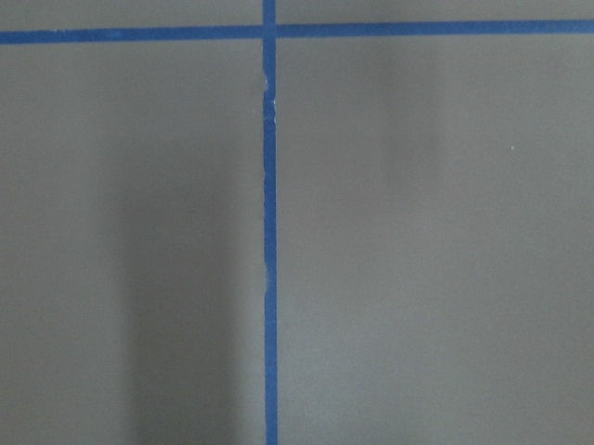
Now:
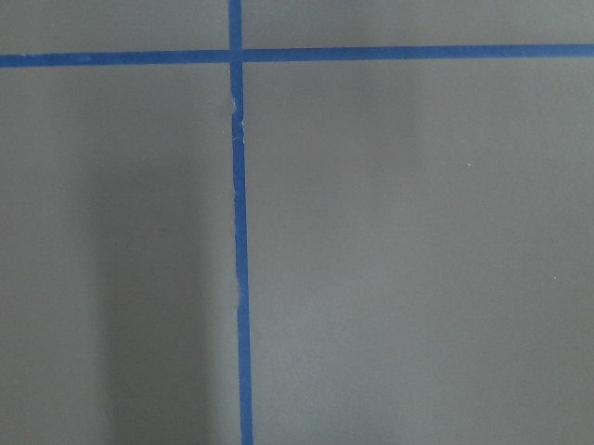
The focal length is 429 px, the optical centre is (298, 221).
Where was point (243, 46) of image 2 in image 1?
[277, 21]
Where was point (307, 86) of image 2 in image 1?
[343, 64]
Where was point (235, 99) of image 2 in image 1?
[267, 77]
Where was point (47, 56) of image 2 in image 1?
[78, 31]
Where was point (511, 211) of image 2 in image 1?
[559, 199]
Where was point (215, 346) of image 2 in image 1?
[241, 333]
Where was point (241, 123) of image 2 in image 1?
[273, 102]
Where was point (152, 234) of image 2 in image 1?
[179, 215]
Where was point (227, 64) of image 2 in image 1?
[260, 40]
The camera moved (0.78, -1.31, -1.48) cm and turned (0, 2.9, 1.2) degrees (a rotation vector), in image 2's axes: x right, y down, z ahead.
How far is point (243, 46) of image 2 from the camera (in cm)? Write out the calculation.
Match in image 1: (277, 21)
Lens distortion: small
Without the rotation = (277, 21) rotated by (0, -2.9, -1.2) degrees = (251, 21)
Parallax in y = 21 - 46 = -25 px
Pixels from centre = 21 - 221 = -200 px
Depth = (focal length · move down - pixels from centre · move ahead) / parallax = (429 · (-1.31) - (-200) · (-1.48)) / (-25) = (-561.99 - 296) / (-25) = -857.99 / (-25) = 34.3 cm
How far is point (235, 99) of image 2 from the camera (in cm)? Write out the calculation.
Match in image 1: (267, 77)
Lens distortion: small
Without the rotation = (267, 77) rotated by (0, -2.9, -1.2) degrees = (242, 77)
Parallax in y = 77 - 99 = -22 px
Pixels from centre = 77 - 221 = -144 px
Depth = (focal length · move down - pixels from centre · move ahead) / parallax = (429 · (-1.31) - (-144) · (-1.48)) / (-22) = (-561.99 - 213.12) / (-22) = -775.11 / (-22) = 35.2 cm
